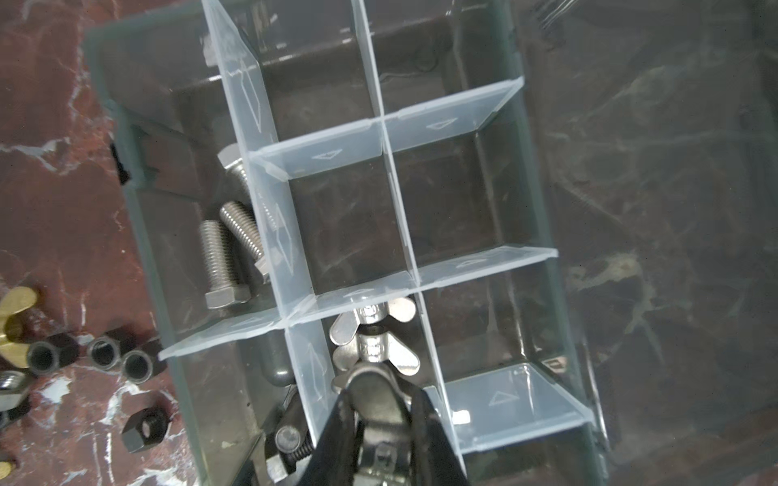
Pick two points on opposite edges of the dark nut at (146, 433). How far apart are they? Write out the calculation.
Actual size ~ 2.2 cm
Opposite edges: (136, 412), (153, 446)
Size in the image = sqrt((153 - 136)**2 + (446 - 412)**2) = 38 px
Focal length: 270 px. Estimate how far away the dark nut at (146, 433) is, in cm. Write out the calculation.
Distance from the camera = focal length * actual size / size in the image = 270 * 2.2 / 38 = 15.6 cm
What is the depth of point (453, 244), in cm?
17.8
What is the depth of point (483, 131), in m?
0.17
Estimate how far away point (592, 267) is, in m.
0.18
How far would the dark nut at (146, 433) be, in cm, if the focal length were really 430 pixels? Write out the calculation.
Distance from the camera = focal length * actual size / size in the image = 430 * 2.2 / 38 = 24.9 cm
